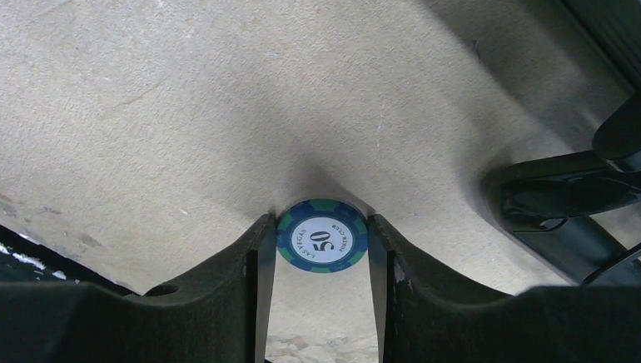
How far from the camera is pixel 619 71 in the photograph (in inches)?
3.69

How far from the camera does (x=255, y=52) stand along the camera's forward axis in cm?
11.5

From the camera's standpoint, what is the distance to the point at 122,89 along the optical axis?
0.123m

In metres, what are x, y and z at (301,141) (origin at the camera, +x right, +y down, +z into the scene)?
(-0.007, -0.015, 0.132)

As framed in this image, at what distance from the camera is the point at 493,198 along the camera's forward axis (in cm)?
12.6

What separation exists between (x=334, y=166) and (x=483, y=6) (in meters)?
0.070

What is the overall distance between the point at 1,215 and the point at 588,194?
0.721 ft

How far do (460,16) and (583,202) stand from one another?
0.065m

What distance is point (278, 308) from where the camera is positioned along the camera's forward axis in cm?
18.4

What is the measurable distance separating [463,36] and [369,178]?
5.8 cm

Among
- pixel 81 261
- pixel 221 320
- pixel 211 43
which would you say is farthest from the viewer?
pixel 81 261

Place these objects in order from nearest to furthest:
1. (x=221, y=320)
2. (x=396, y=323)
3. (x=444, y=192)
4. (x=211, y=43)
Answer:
(x=221, y=320), (x=396, y=323), (x=211, y=43), (x=444, y=192)

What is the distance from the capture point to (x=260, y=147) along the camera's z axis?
134mm

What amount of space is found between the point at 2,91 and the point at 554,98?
0.189 metres

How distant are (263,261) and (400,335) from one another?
0.048 m

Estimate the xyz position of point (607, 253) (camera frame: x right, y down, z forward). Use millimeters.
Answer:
(103, 26, 126)

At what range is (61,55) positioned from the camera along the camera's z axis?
0.117m

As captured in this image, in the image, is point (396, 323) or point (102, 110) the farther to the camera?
point (102, 110)

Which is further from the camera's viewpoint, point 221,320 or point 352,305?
point 352,305

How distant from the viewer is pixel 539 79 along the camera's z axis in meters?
0.117

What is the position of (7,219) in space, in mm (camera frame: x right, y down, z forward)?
(-136, 16, 157)

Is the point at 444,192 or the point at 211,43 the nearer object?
the point at 211,43

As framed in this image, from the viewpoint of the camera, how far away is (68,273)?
0.173m
